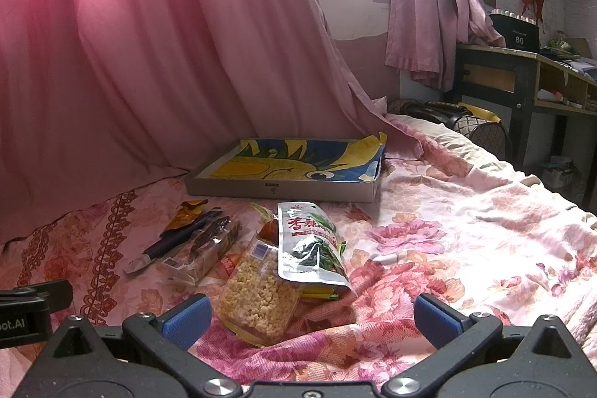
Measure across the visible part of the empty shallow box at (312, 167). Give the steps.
Actual size ≈ 37.3 cm
Endpoints: (197, 167), (381, 167)
Size in the image = 381 - 197 = 184 px
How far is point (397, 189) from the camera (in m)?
0.542
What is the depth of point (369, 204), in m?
0.520
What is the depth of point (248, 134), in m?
0.747
